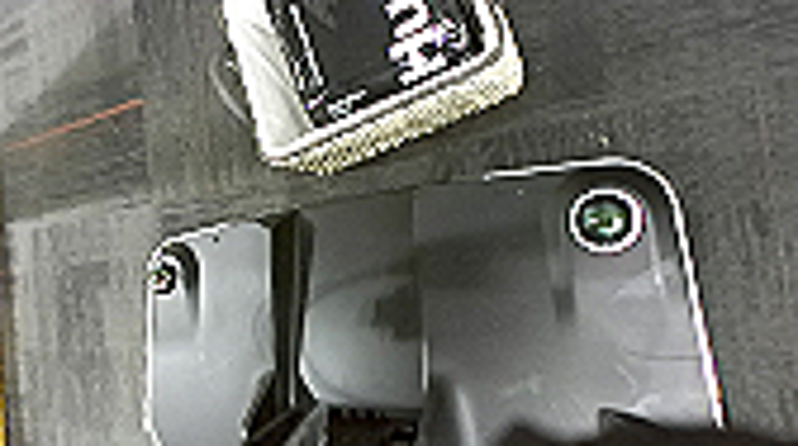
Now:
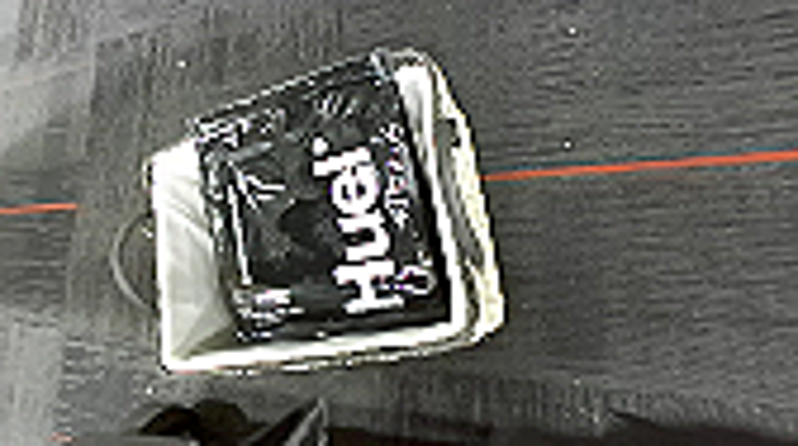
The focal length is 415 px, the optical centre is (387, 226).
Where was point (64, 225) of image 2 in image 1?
[134, 120]
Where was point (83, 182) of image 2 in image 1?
[143, 79]
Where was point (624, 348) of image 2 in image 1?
[621, 78]
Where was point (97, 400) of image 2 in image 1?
hidden
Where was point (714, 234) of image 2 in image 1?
out of view
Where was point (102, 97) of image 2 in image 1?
[142, 1]
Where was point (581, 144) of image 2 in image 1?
out of view
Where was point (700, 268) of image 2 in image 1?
[674, 0]
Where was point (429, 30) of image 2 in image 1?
out of view
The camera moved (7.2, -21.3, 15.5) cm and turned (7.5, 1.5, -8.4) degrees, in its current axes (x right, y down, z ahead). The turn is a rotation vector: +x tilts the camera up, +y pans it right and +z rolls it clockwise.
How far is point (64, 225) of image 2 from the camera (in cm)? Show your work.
Match in image 1: (134, 120)
Lens distortion: small
Corrected for the turn = (134, 120) rotated by (-7.5, -1.5, 8.4) degrees = (141, 139)
Shift in y = 139 - 225 = -86 px
Pixels from centre = 139 - 226 = -87 px
Depth = (focal length * move down - pixels from centre * move ahead) / shift = (415 * (-21.3) - (-87) * 15.5) / (-86) = (-8839.5 - (-1348.5)) / (-86) = -7491 / (-86) = 87.1 cm
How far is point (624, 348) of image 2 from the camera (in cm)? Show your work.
Match in image 1: (621, 78)
Lens distortion: small
Corrected for the turn = (621, 78) rotated by (-7.5, -1.5, 8.4) degrees = (614, 171)
Shift in y = 171 - 348 = -177 px
Pixels from centre = 171 - 226 = -55 px
Depth = (focal length * move down - pixels from centre * move ahead) / shift = (415 * (-21.3) - (-55) * 15.5) / (-177) = (-8839.5 - (-852.5)) / (-177) = -7987 / (-177) = 45.1 cm
